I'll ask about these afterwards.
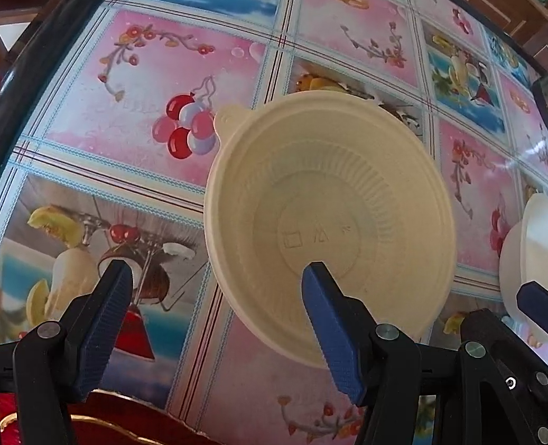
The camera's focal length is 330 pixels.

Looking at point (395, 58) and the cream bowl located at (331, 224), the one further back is point (395, 58).
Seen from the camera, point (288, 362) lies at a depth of 178 millimeters.
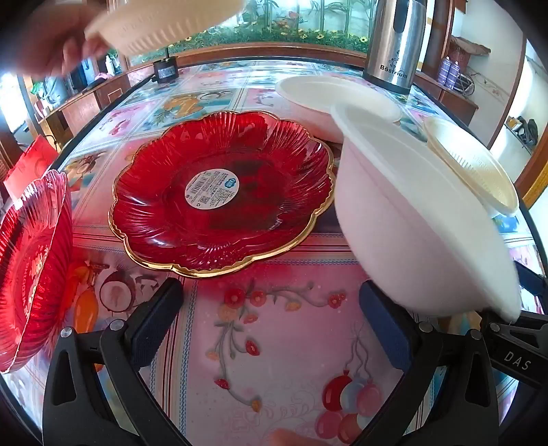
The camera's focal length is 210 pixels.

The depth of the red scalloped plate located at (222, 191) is 153 millimeters.
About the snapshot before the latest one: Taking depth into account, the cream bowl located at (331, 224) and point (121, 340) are 140 millimeters apart.
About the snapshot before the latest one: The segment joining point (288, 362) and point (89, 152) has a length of 172 millimeters.
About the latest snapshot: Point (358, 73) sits 409 millimeters from the camera.
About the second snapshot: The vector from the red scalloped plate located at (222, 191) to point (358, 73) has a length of 515 millimeters.
